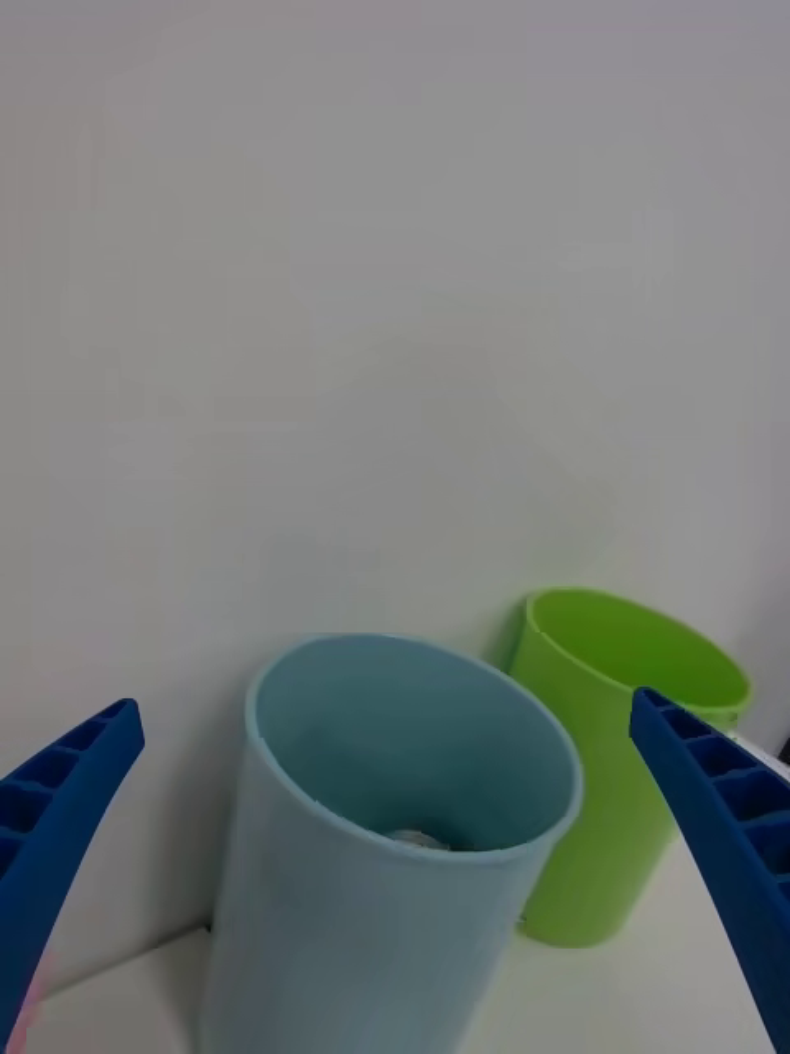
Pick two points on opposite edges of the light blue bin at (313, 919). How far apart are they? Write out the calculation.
Actual span ≈ 13.9 cm
Edge pixels: (232, 835), (535, 879)
Span in pixels = √((535 - 232)² + (879 - 835)²) = 306 px
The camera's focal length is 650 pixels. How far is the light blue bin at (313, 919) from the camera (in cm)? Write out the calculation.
Distance = focal length × actual span / span in pixels = 650 × 13.9 / 306 = 29.5 cm
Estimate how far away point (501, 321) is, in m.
0.383
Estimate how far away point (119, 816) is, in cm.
35.3
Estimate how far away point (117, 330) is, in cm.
25.8
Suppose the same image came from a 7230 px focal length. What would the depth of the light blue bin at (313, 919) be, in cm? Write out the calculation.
Distance = focal length × actual span / span in pixels = 7230 × 13.9 / 306 = 328.4 cm
